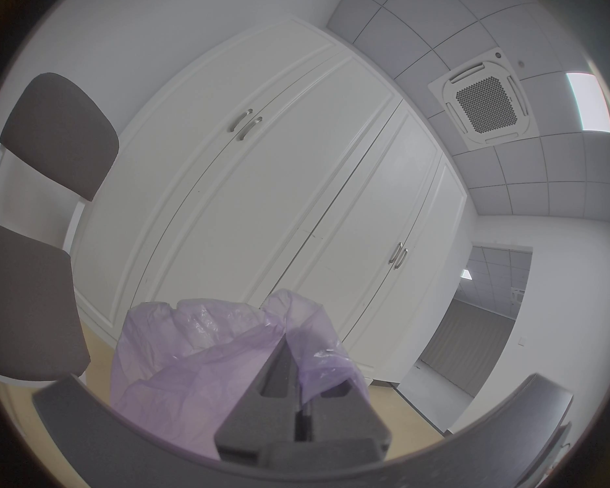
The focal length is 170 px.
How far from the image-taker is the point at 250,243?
20.53 inches

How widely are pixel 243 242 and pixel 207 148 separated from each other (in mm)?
326

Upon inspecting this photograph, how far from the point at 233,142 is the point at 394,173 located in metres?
0.65

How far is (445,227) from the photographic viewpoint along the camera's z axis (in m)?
0.81

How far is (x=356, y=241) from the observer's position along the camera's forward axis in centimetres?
63.4

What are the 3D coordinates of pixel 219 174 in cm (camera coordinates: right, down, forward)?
(-26.7, -21.9, 47.0)

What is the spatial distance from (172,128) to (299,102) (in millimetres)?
460

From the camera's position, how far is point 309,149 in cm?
54.6

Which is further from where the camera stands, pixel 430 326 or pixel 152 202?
pixel 430 326

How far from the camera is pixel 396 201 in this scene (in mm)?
678

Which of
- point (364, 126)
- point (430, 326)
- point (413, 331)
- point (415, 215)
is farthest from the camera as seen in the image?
point (430, 326)

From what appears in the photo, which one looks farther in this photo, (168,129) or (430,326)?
(430,326)

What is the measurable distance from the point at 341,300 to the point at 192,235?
1.916 feet

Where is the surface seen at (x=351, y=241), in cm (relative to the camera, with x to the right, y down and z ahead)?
(17.5, -1.0, 62.7)

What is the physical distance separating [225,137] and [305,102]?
0.33m

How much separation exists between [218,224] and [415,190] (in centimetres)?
85.1

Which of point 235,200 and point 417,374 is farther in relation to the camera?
point 417,374

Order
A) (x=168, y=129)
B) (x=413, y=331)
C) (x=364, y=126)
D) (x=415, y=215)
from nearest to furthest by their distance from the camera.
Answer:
1. (x=168, y=129)
2. (x=364, y=126)
3. (x=415, y=215)
4. (x=413, y=331)

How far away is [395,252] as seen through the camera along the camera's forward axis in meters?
0.70

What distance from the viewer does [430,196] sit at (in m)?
0.75

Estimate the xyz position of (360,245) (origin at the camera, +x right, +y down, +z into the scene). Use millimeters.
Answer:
(216, 5, 642)

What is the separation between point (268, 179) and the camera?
0.52 m

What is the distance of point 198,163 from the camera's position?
446mm
